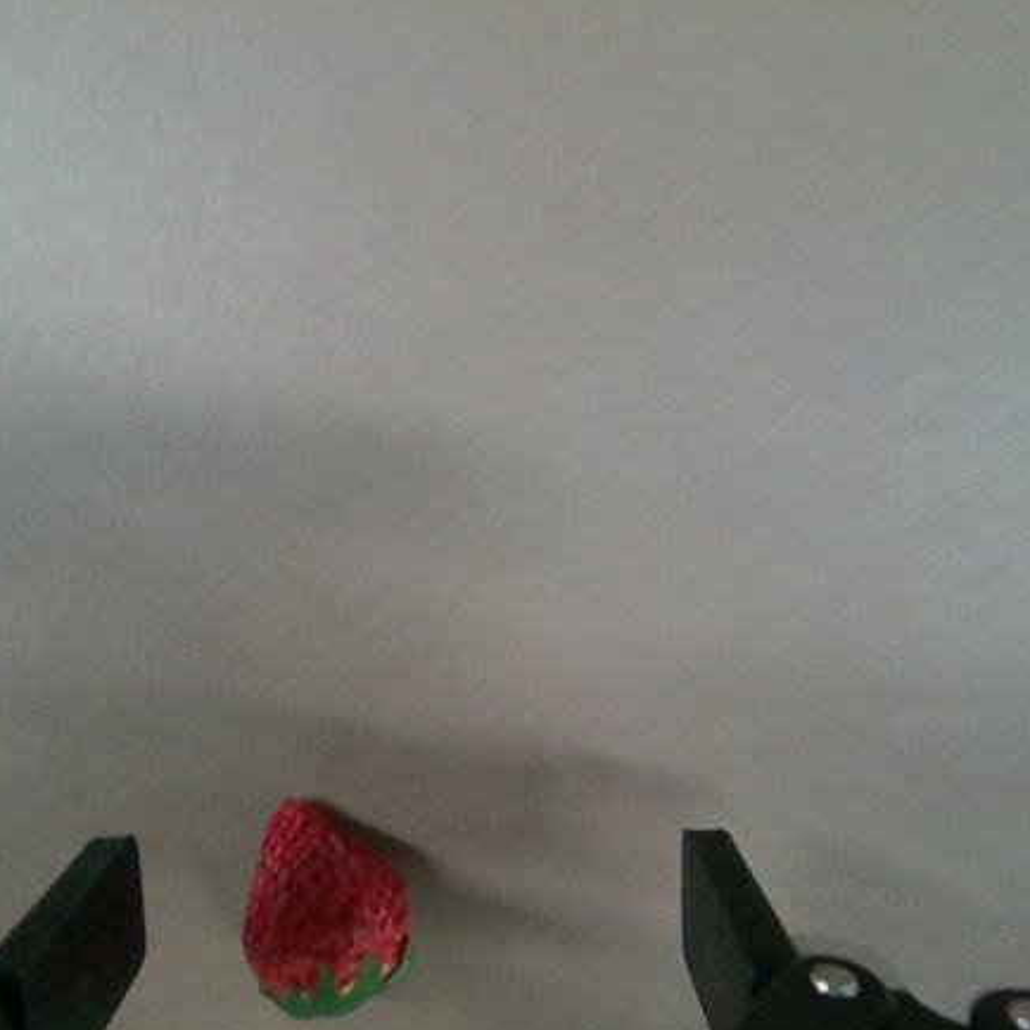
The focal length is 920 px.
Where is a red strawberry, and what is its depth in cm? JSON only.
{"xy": [328, 912], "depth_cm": 17.0}
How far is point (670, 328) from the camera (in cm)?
17.4
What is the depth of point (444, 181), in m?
0.18
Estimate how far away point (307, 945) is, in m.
0.17
